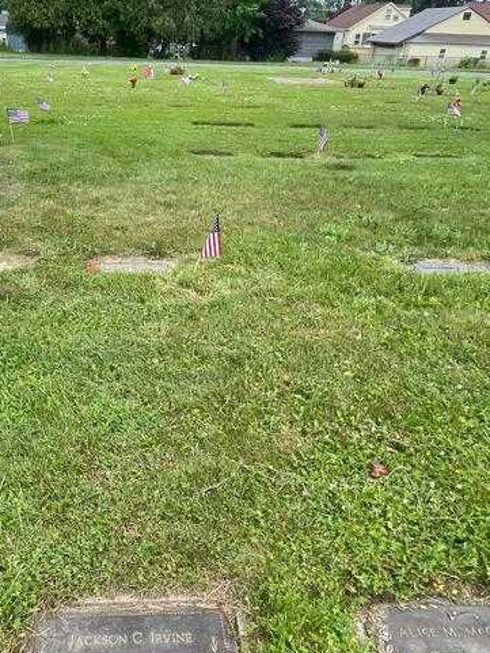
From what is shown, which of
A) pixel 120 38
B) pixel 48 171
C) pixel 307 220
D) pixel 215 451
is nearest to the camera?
pixel 215 451

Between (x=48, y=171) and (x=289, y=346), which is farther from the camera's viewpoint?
(x=48, y=171)

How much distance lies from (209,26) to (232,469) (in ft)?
145

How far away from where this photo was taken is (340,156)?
10724mm

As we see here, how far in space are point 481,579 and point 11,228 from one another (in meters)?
5.04

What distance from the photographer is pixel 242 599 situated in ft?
7.01

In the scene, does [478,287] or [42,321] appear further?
[478,287]

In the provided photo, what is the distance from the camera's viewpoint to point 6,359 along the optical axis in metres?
3.48

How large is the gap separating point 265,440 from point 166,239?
326 centimetres

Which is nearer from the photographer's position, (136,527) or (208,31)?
(136,527)

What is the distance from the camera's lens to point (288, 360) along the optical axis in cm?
378

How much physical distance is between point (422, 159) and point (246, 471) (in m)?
9.16

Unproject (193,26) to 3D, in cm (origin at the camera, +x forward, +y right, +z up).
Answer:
(4078, -366, 1933)

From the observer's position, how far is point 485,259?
5.97 m

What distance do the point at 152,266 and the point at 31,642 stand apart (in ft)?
12.0

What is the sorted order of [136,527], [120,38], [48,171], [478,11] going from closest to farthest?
[136,527]
[48,171]
[120,38]
[478,11]

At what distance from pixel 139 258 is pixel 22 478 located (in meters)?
3.08

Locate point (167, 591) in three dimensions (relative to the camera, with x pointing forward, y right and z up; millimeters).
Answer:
(2125, -284, -961)

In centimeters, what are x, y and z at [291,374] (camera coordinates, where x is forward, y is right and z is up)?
(364, 24, -29)

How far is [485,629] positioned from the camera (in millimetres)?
2192

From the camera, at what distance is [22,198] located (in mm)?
6885

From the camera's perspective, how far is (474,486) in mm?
2867

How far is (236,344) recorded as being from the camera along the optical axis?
154 inches
